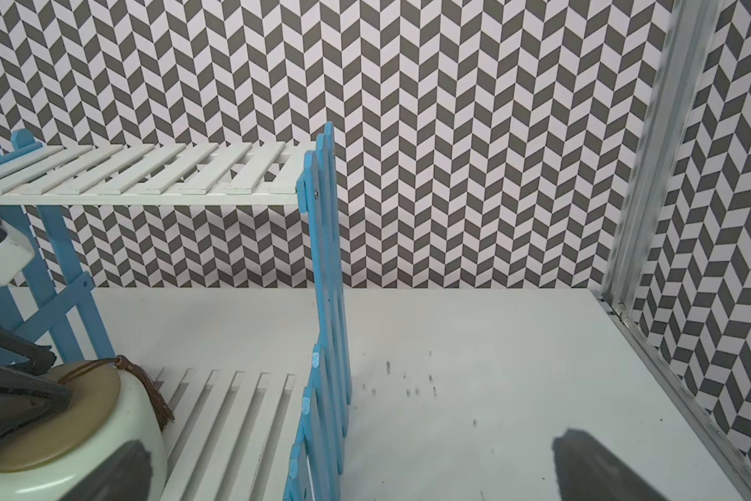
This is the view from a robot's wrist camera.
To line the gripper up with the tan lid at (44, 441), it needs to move 21.0 cm left.
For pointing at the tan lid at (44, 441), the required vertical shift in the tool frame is down.
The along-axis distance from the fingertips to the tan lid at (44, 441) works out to 13.2 cm.
